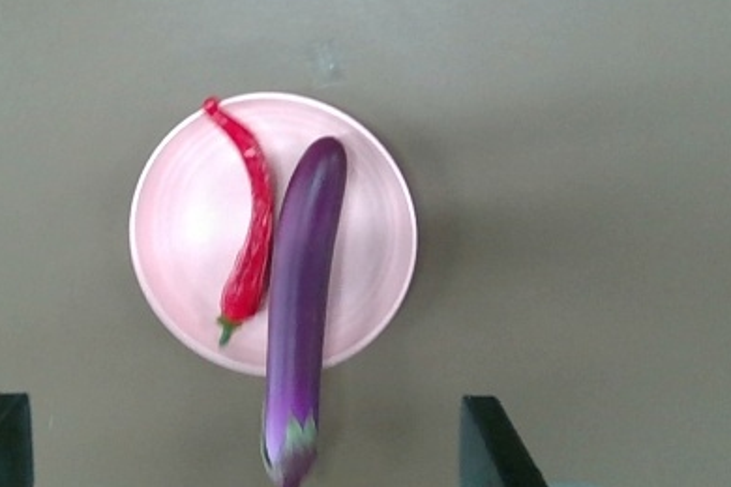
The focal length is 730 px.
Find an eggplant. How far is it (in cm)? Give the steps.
Pixel: (308, 231)
Endpoints: (268, 323), (324, 329)
Span in the image = √((324 - 268)² + (329 - 323)²) = 56 px
Real span ≈ 3.8 cm
Depth = focal length · real span / span in the image = 730 · 3.8 / 56 = 49.5 cm
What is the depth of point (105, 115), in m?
0.52
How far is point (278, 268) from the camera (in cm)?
48.3
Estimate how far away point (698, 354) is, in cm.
49.8
